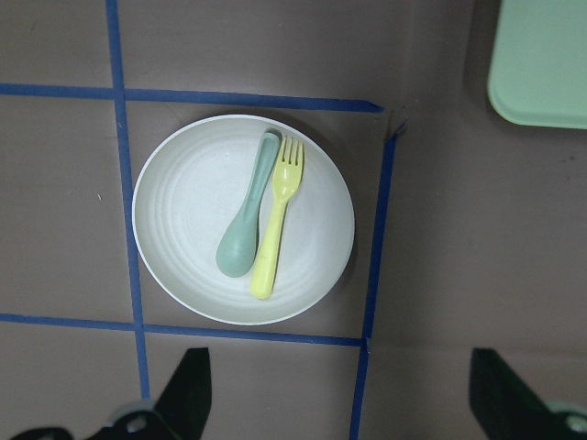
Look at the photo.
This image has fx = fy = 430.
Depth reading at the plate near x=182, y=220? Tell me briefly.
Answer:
Roughly 41.9 cm.
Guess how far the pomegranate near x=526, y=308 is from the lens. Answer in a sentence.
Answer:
I can't see the pomegranate here.
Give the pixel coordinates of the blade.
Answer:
I can't see the blade here.
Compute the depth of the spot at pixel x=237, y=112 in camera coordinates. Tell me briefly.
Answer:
About 38.4 cm from the camera.
